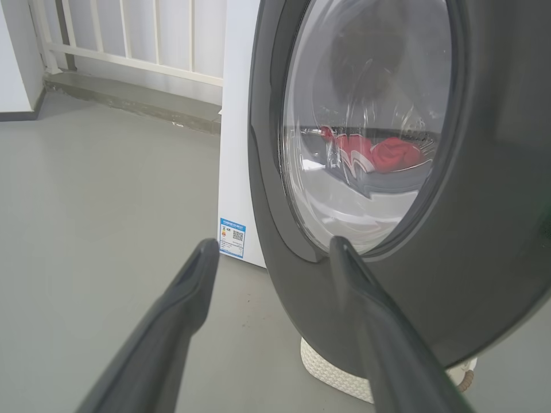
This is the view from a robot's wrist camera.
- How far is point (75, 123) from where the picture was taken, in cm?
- 138.7 cm
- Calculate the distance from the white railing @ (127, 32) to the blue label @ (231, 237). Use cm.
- 106.2 cm
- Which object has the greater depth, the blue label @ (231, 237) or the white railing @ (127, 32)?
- the white railing
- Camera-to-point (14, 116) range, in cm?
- 129.3 cm
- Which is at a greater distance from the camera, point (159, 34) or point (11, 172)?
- point (159, 34)
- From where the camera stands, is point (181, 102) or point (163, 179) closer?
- point (163, 179)
